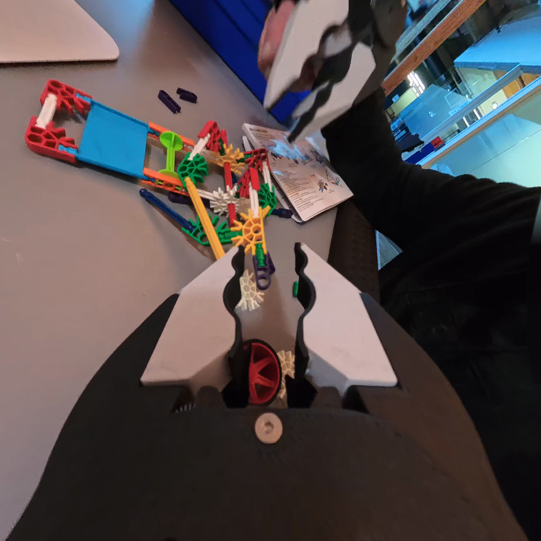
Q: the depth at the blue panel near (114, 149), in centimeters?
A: 16.7 cm or so.
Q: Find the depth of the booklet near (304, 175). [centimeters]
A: 34.7 cm or so.
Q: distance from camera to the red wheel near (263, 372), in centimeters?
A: I'd say 17.2 cm.
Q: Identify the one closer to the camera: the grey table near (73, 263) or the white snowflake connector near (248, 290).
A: It's the grey table.
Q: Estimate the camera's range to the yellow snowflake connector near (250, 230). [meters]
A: Close to 0.159 m.
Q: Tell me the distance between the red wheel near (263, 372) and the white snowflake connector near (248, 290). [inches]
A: ~2.7 in
